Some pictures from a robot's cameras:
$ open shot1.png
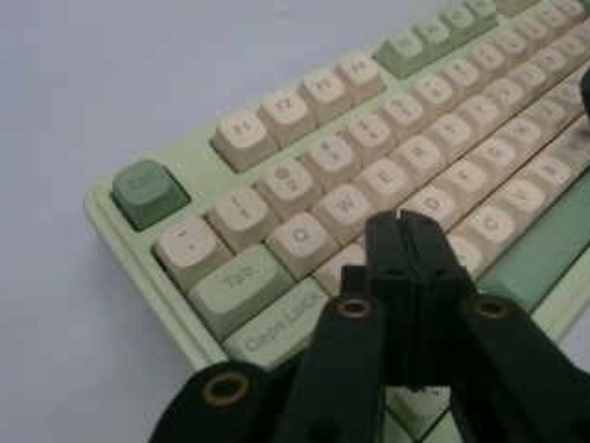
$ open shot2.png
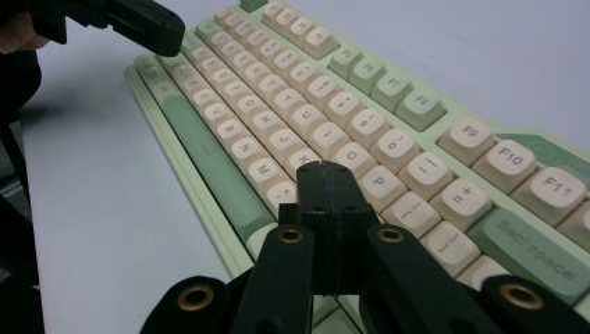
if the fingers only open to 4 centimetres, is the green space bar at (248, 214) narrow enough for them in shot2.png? yes
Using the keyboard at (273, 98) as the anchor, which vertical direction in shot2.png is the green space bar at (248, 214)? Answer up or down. down
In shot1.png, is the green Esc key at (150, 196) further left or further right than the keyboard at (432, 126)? left
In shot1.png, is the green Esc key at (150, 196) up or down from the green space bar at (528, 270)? up
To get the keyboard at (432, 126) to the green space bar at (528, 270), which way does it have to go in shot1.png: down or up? down
